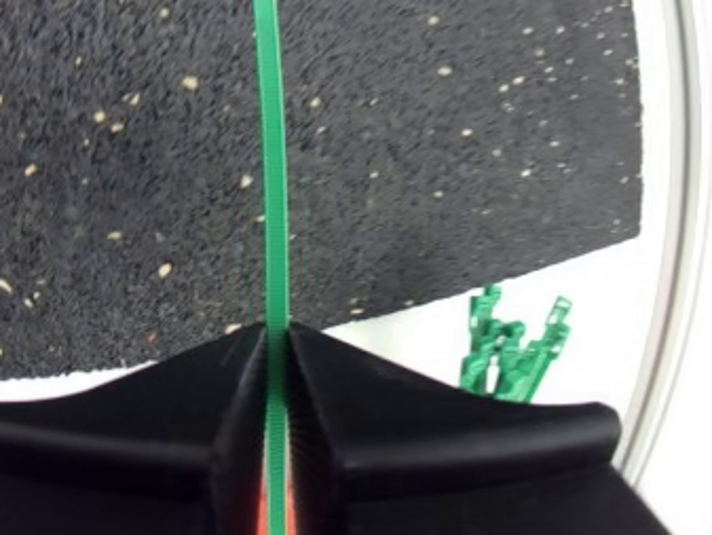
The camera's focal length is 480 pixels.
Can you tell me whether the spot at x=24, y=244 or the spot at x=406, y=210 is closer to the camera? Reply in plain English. Between the spot at x=24, y=244 and the spot at x=406, y=210, the lens is nearest to the spot at x=24, y=244.
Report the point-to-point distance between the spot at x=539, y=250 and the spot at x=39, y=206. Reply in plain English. The spot at x=539, y=250 and the spot at x=39, y=206 sit about 25.6 centimeters from each other.
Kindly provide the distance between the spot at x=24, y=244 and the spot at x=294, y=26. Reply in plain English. Measured point to point, the spot at x=24, y=244 and the spot at x=294, y=26 are 13.4 centimeters apart.
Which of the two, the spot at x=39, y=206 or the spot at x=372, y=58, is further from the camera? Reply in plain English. Comparing how far the spot at x=39, y=206 and the spot at x=372, y=58 are from the camera, the farther is the spot at x=372, y=58.
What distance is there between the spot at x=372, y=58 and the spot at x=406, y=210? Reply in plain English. Taking depth into account, the spot at x=372, y=58 and the spot at x=406, y=210 are 6.9 centimeters apart.
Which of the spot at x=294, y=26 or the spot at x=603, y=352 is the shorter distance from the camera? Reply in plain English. Of the spot at x=603, y=352 and the spot at x=294, y=26, the one nearer the lens is the spot at x=294, y=26.
